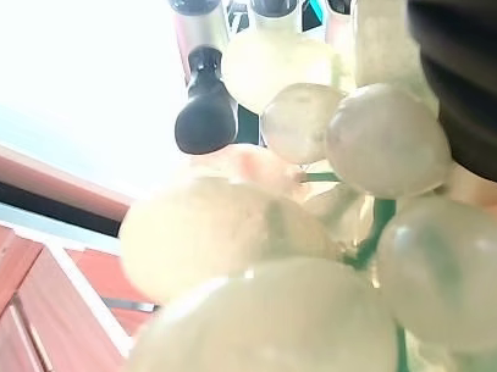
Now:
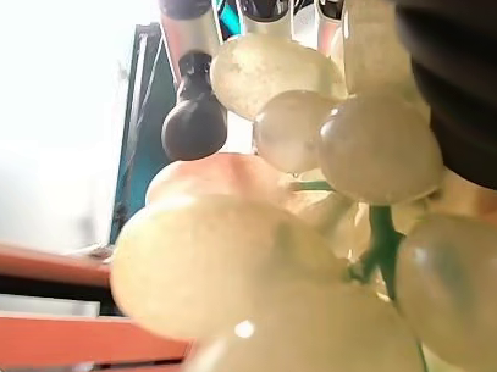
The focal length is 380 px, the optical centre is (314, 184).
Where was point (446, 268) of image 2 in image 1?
moved
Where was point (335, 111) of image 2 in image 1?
moved
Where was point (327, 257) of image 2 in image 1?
moved
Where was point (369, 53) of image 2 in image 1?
moved
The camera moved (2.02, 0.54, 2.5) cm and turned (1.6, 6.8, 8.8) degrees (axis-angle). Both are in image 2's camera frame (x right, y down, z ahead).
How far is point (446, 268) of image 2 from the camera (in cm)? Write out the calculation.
Same point in image 1: it moved, so can't triangulate
Depth ≈ 7.5 cm
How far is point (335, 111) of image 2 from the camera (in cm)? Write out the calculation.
Same point in image 1: it moved, so can't triangulate
Depth ≈ 7.7 cm
